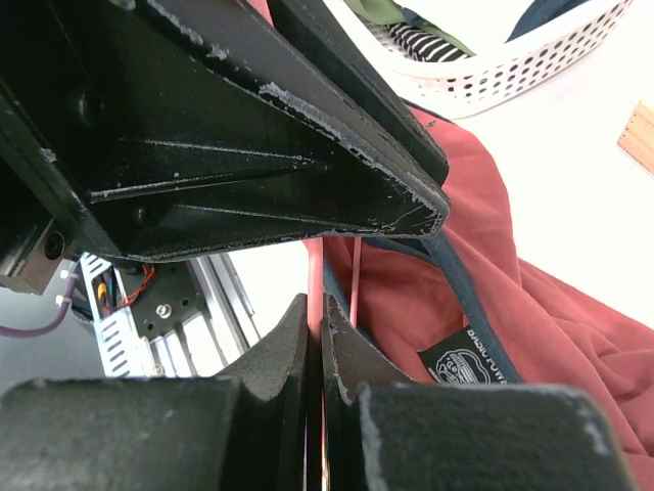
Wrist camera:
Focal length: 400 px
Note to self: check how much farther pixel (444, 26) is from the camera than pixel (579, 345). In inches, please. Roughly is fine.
about 4 inches
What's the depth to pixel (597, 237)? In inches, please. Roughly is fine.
about 11 inches
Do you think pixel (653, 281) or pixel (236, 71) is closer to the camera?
pixel (236, 71)
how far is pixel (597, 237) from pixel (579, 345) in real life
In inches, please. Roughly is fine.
about 4 inches
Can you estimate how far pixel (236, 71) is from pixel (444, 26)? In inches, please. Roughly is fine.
about 13 inches
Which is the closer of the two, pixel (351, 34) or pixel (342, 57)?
pixel (342, 57)
